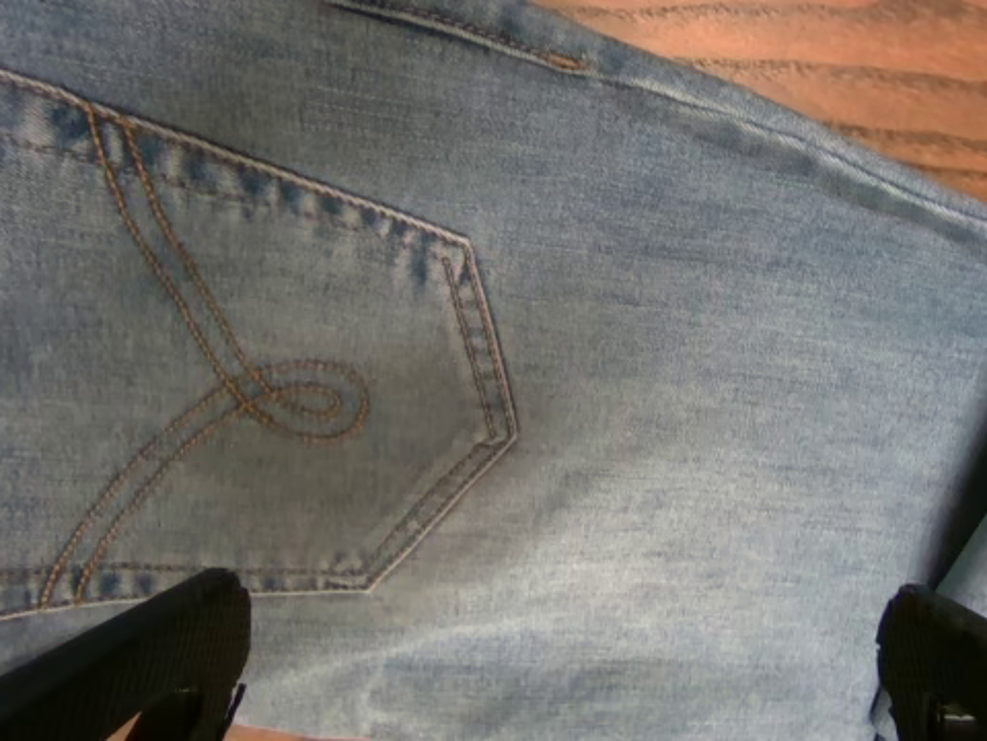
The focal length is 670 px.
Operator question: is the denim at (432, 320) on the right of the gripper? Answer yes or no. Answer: no
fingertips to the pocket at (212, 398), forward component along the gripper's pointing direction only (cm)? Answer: 9.7 cm
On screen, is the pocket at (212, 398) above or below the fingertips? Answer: above
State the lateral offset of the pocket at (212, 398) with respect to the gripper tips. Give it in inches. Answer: 4.0 in to the left
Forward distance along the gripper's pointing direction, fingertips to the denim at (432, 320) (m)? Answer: 0.108 m
